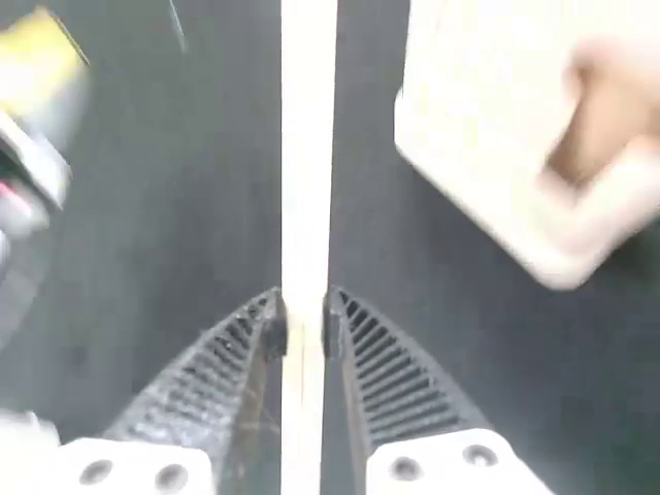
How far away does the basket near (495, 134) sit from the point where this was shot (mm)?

about 226 mm

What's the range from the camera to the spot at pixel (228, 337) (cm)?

about 10.8 cm

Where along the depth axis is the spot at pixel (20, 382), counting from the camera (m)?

about 0.270 m

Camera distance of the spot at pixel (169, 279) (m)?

about 0.284 m

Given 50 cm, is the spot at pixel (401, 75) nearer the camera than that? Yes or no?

yes

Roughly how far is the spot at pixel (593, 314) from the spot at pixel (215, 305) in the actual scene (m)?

about 0.215 m

